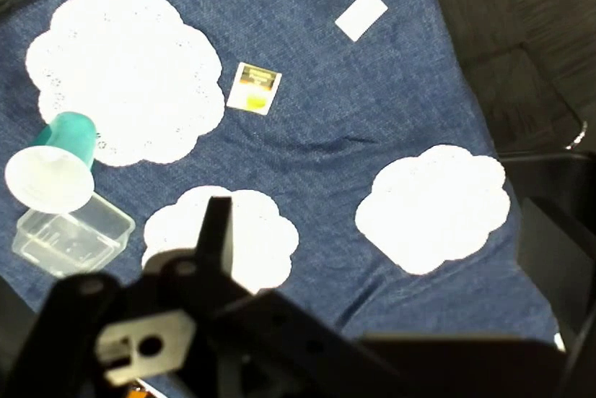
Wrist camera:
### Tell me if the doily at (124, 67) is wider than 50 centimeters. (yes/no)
No

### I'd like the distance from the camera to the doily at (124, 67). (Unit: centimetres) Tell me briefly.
The doily at (124, 67) sits about 68.2 centimeters away.

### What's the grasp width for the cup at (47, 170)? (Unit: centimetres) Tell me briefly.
Around 11.9 centimeters, I'd say.

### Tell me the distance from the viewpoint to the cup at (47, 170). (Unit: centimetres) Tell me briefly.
Depth: 64.4 centimeters.

